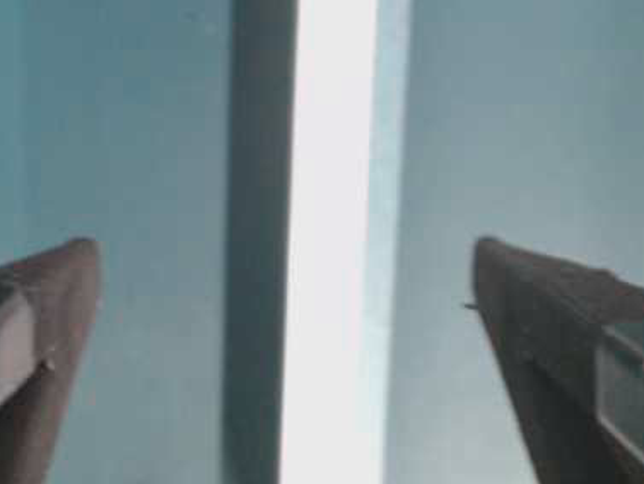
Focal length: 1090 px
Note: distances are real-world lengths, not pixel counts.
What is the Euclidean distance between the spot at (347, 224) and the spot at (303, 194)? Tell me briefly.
It's about 1.4 centimeters.

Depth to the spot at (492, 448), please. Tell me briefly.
Roughly 29.5 centimeters.

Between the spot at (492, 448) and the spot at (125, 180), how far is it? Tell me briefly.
roughly 12.1 centimeters

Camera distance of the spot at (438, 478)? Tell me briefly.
Estimated at 29.6 centimeters.

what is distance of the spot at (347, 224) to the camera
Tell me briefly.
About 27.7 centimeters.

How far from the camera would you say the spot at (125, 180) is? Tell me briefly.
Roughly 27.3 centimeters.

